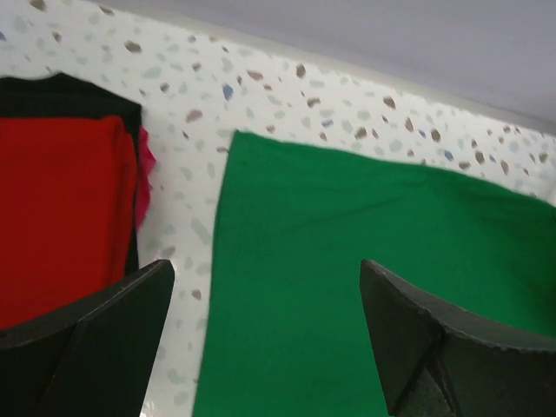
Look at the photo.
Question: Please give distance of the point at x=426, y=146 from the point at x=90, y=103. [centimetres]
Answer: About 40.7 cm.

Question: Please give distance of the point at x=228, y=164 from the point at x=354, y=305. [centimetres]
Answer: About 21.2 cm.

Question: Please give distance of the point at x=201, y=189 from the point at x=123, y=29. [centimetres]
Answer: About 22.6 cm.

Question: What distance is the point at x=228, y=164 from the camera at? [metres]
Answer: Close to 0.390 m.

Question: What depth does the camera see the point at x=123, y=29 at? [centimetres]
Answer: 40.8 cm, roughly.

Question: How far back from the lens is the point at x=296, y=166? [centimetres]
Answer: Its depth is about 40.7 cm.

